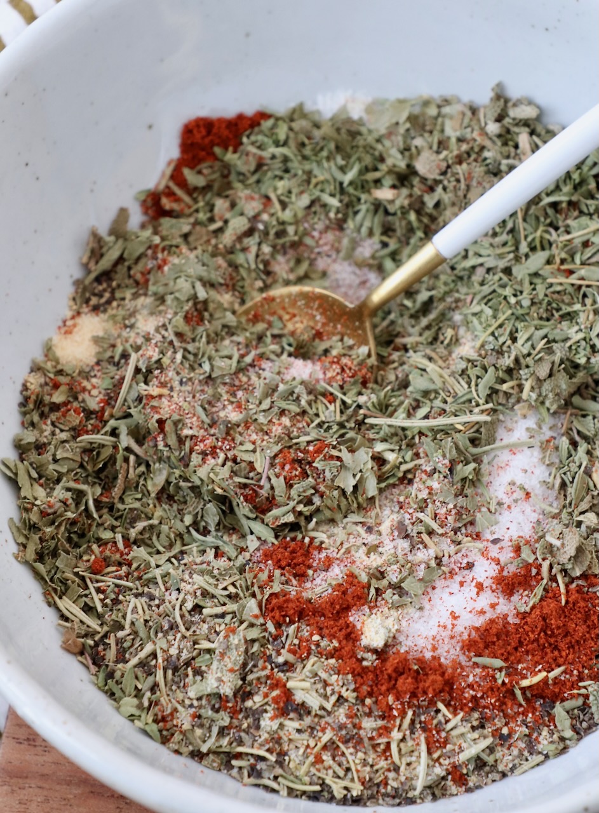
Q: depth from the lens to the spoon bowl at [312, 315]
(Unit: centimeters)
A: ~26.0 cm
